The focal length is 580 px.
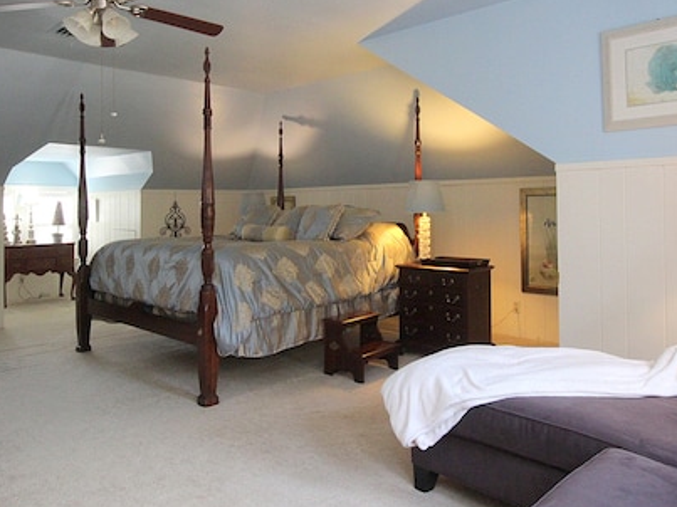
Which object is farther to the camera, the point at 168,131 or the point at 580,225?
the point at 168,131

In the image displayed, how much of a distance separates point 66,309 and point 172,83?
122 inches

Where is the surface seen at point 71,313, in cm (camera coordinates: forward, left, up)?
(669, 302, -66)

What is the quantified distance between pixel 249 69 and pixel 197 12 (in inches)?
58.9

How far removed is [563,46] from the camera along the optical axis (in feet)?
10.6

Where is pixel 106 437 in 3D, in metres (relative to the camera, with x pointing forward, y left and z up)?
(3.15, 1.21, -0.95)

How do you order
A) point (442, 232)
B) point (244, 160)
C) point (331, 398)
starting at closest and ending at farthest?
point (331, 398), point (442, 232), point (244, 160)

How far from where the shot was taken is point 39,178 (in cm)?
763

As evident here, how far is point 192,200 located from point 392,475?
558cm

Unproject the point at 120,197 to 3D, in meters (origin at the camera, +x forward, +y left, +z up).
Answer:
(7.47, 2.81, 0.73)

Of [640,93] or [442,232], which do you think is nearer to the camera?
[640,93]

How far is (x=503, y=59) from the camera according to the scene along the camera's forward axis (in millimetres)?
3473

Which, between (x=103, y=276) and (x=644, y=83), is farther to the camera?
(x=103, y=276)

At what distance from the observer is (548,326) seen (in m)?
4.92

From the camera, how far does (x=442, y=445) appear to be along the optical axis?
7.75ft

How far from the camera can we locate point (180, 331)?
4.00 m

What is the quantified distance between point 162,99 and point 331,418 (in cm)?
383

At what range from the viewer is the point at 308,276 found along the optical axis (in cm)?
429

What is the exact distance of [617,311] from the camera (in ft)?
10.7

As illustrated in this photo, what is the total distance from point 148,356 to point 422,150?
2985mm

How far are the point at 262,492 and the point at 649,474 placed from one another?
60.0 inches

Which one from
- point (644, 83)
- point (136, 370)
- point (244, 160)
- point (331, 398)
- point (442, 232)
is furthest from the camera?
point (244, 160)

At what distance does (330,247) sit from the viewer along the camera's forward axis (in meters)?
4.59
